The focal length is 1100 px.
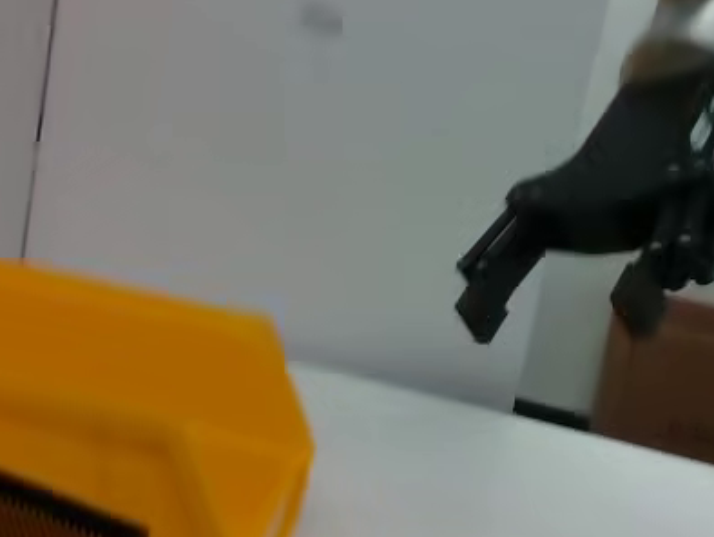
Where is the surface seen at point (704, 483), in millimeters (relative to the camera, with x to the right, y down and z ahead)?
(241, 149, 771)

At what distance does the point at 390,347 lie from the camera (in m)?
0.877

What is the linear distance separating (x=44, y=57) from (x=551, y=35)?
1.268ft

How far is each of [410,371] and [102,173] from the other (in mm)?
290

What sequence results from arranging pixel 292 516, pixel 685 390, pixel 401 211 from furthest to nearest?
pixel 685 390, pixel 401 211, pixel 292 516

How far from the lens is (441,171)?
0.842 meters

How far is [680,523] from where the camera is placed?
698 mm

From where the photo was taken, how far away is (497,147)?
2.730 feet

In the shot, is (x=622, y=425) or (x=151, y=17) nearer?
(x=151, y=17)

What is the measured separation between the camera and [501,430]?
793mm

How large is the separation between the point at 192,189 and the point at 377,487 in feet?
1.036

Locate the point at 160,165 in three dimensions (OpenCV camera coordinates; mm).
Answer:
(-154, -81, 871)

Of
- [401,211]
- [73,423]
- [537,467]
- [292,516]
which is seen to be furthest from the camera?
[401,211]

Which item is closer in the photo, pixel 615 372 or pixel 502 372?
pixel 502 372

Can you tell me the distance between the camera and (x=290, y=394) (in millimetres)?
542

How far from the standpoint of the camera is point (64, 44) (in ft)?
2.820

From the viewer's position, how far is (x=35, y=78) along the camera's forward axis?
0.847 m

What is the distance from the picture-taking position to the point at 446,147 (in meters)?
0.837

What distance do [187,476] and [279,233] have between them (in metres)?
0.471

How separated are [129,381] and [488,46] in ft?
1.333

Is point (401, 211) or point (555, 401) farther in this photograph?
point (555, 401)

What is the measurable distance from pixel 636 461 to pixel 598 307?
6.715ft

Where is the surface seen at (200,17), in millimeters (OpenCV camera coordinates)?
(-119, -192, 841)
